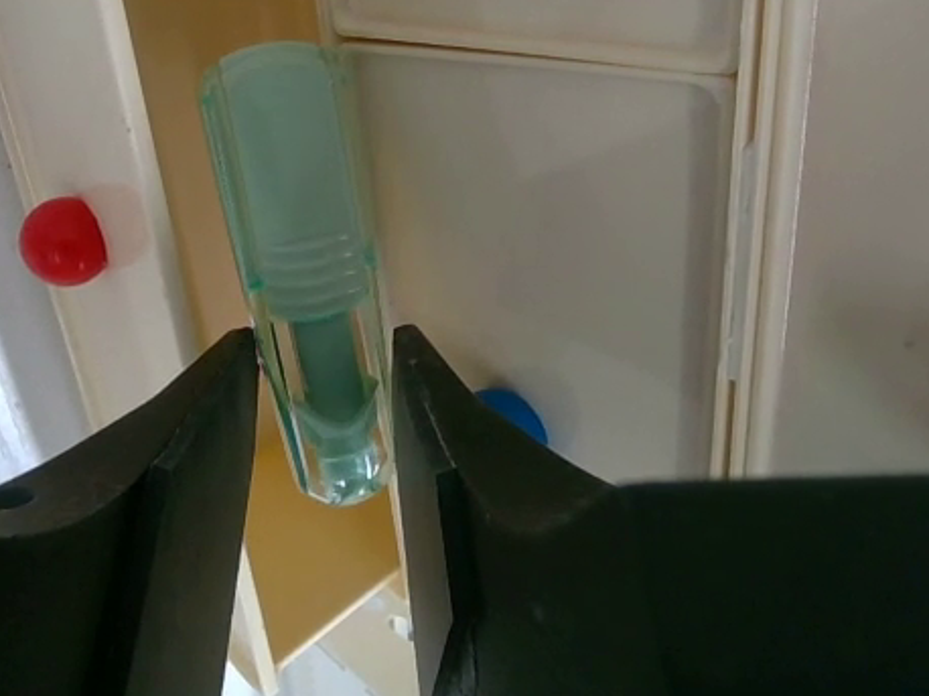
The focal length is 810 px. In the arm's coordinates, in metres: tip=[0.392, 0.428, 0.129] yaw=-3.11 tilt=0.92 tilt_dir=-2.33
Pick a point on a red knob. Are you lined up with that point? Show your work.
Red knob: at (61, 244)
Going straight down, the gripper lands at: (324, 342)
Offset right in the picture ≈ -0.025 m
Offset up in the picture ≈ 0.013 m
Picture right, in the arm's axes = (cos(yaw), sin(yaw)) = (cos(-3.11), sin(-3.11)) = (-1.000, -0.032)
Picture up, in the arm's axes = (-sin(yaw), cos(yaw)) = (0.032, -1.000)
Move = offset right × picture right + offset up × picture up = -0.025 × (-1.000, -0.032) + 0.013 × (0.032, -1.000) = (0.025, -0.012) m
Goal = tip + move = (0.392, 0.428) + (0.025, -0.012) = (0.417, 0.416) m
Distance to move = √(0.025² + (-0.012)²) = 0.028 m
Lined up (within 0.02 m)? 0.028 ≥ 0.02, so no
